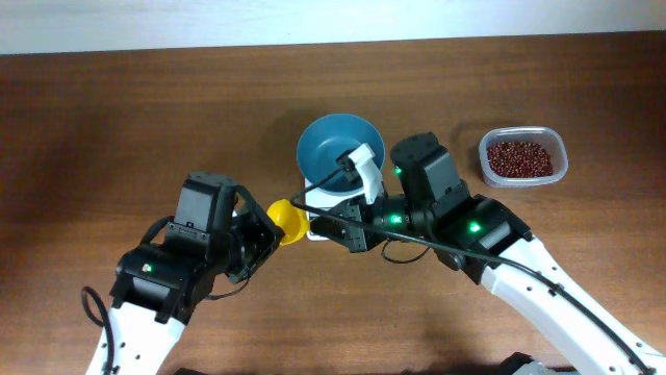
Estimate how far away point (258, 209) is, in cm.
63.1
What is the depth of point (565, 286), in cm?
45.6
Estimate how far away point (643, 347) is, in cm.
41.9
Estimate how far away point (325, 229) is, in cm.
66.2
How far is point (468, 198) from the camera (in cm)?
54.4
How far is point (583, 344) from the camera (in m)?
0.427
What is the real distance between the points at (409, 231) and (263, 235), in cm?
18.8
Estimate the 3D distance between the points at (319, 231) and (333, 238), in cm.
2.4
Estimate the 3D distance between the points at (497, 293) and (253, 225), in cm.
31.2
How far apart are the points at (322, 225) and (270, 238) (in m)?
0.083
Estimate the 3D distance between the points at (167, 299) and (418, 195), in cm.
28.9
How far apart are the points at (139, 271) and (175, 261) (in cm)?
3.4
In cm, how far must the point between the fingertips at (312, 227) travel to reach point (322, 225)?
1.4
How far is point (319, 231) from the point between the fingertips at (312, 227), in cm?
1.7
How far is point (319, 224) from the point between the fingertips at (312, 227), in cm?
1.9
